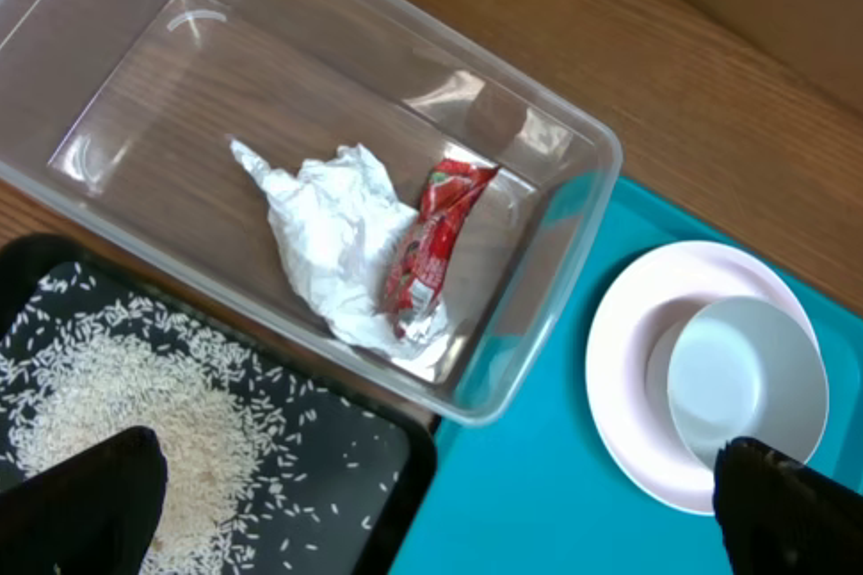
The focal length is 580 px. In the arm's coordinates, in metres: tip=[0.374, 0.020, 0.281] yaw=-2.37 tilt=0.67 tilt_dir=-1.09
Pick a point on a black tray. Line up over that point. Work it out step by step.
Black tray: at (363, 431)
Where the gripper would land: (342, 388)
Error right in the picture ≈ 0.015 m
Error up in the picture ≈ -0.027 m
Picture right, in the arm's axes = (cos(yaw), sin(yaw)) = (cos(-2.37), sin(-2.37)) = (-0.717, -0.697)
Picture up, in the arm's axes = (-sin(yaw), cos(yaw)) = (0.697, -0.717)
Move = error right × picture right + error up × picture up = 0.015 × (-0.717, -0.697) + (-0.027) × (0.697, -0.717) = (-0.030, 0.009) m
New position = tip + move = (0.374, 0.020) + (-0.030, 0.009) = (0.344, 0.029) m
Length of the move = √((-0.030)² + 0.009²) = 0.031 m
Lined up already (within 0.02 m)? 0.031 ≥ 0.02, so no
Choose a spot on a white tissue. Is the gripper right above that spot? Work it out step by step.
White tissue: at (340, 219)
Where the gripper would land: (342, 388)
Error right in the picture ≈ -0.007 m
Error up in the picture ≈ 0.100 m
Picture right, in the arm's axes = (cos(yaw), sin(yaw)) = (cos(-2.37), sin(-2.37)) = (-0.717, -0.697)
Picture up, in the arm's axes = (-sin(yaw), cos(yaw)) = (0.697, -0.717)
Move = error right × picture right + error up × picture up = -0.007 × (-0.717, -0.697) + 0.100 × (0.697, -0.717) = (0.075, -0.067) m
New position = tip + move = (0.374, 0.020) + (0.075, -0.067) = (0.449, -0.047) m
Length of the move = √(0.075² + (-0.067)²) = 0.101 m
Lined up (within 0.02 m)? 0.101 ≥ 0.02, so no
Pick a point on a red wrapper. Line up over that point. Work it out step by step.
Red wrapper: at (459, 180)
Where the gripper would land: (342, 388)
Error right in the picture ≈ 0.072 m
Error up in the picture ≈ 0.137 m
Picture right, in the arm's axes = (cos(yaw), sin(yaw)) = (cos(-2.37), sin(-2.37)) = (-0.717, -0.697)
Picture up, in the arm's axes = (-sin(yaw), cos(yaw)) = (0.697, -0.717)
Move = error right × picture right + error up × picture up = 0.072 × (-0.717, -0.697) + 0.137 × (0.697, -0.717) = (0.044, -0.148) m
New position = tip + move = (0.374, 0.020) + (0.044, -0.148) = (0.418, -0.128) m
Length of the move = √(0.044² + (-0.148)²) = 0.154 m
Lined up already (within 0.02 m)? 0.154 ≥ 0.02, so no
